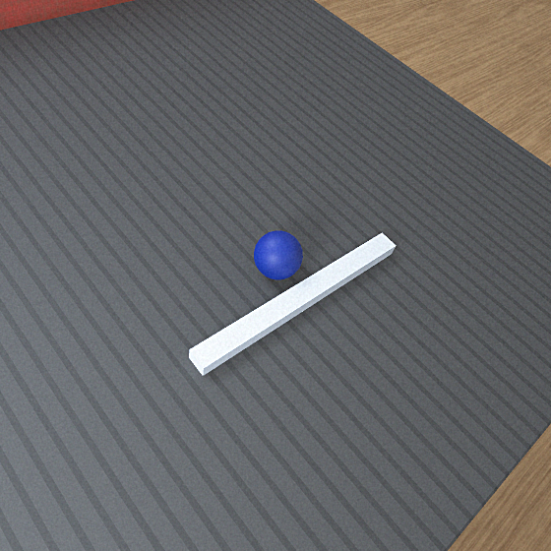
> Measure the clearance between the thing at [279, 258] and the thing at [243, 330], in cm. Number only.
0.8
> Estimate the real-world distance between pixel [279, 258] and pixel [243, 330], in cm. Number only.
6.2
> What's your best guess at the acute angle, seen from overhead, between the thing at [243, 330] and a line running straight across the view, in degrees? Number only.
40
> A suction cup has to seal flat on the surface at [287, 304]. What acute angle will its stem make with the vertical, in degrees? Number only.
0
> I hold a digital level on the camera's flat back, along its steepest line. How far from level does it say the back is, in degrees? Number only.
37
